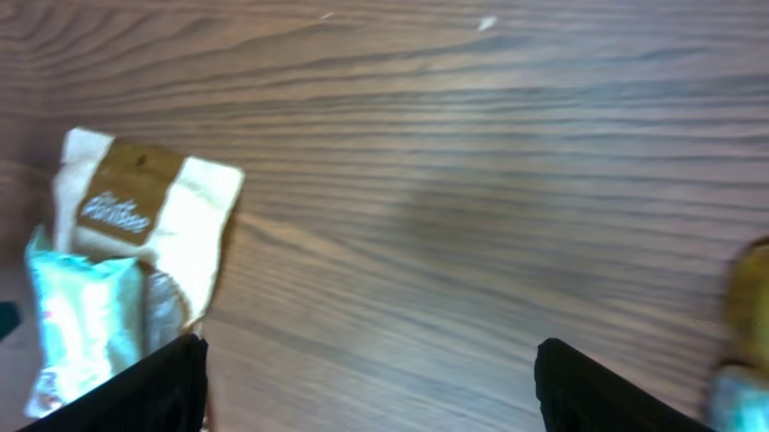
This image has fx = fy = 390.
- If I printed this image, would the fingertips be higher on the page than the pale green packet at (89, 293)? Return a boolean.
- False.
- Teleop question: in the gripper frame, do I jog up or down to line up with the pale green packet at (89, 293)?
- Down.
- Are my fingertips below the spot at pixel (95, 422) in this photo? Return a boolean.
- False.
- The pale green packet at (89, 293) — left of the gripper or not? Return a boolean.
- True
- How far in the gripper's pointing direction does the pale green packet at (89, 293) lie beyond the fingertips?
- 4.3 inches.
